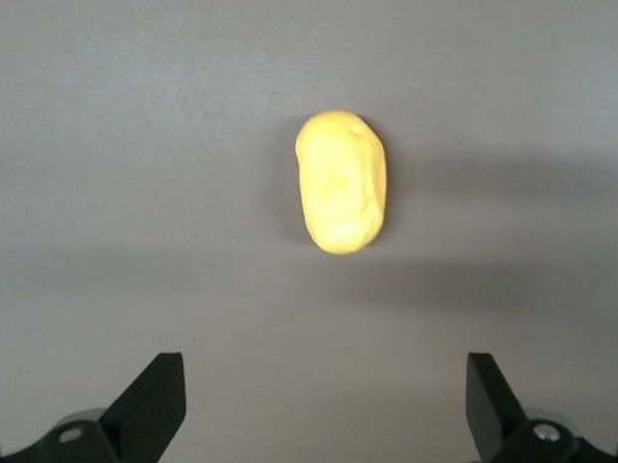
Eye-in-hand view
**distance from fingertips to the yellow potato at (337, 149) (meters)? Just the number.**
0.158

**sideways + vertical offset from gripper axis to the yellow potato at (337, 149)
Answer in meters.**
0.002 left, 0.084 up

